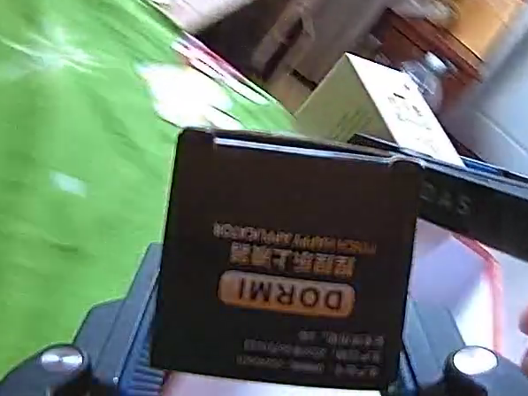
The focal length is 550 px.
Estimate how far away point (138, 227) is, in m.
0.281
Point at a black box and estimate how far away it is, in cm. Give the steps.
Location: (285, 263)
Opposite edges: (163, 246), (409, 276)
Size in pixels = √((409 - 163)² + (276 - 246)²) = 248 px
True size ≈ 4.0 cm
Depth = focal length · true size / size in pixels = 550 · 4.0 / 248 = 8.9 cm
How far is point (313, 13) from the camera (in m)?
2.139
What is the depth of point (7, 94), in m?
0.290
